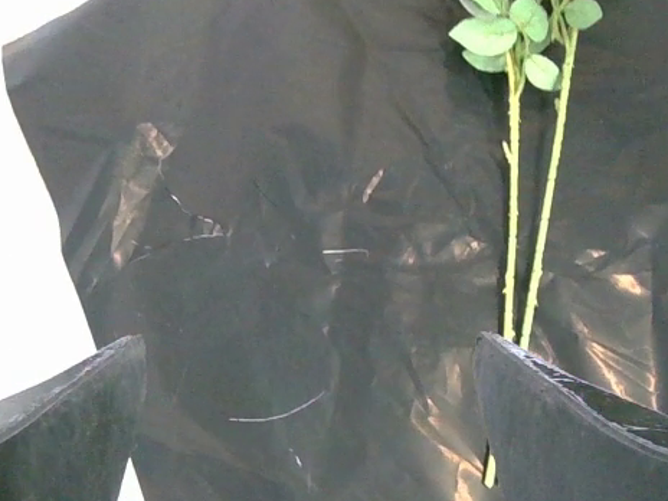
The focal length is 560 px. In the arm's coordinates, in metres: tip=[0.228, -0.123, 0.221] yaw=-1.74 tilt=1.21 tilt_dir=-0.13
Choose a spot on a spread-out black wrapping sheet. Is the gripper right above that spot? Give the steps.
Spread-out black wrapping sheet: pixel (264, 134)
Going straight down, the gripper lands at: (350, 417)
Gap right in the picture ≈ -0.055 m
Gap up in the picture ≈ 0.195 m
Picture right, in the arm's axes = (cos(yaw), sin(yaw)) = (cos(-1.74), sin(-1.74)) = (-0.168, -0.986)
Picture up, in the arm's axes = (-sin(yaw), cos(yaw)) = (0.986, -0.168)
Move = gap right * picture right + gap up * picture up = -0.055 * (-0.168, -0.986) + 0.195 * (0.986, -0.168) = (0.202, 0.021) m
Goal = tip + move = (0.228, -0.123) + (0.202, 0.021) = (0.430, -0.102) m
Length of the move = sqrt(0.202^2 + 0.021^2) = 0.203 m
Lined up (within 0.02 m)? 0.203 >= 0.02, so no
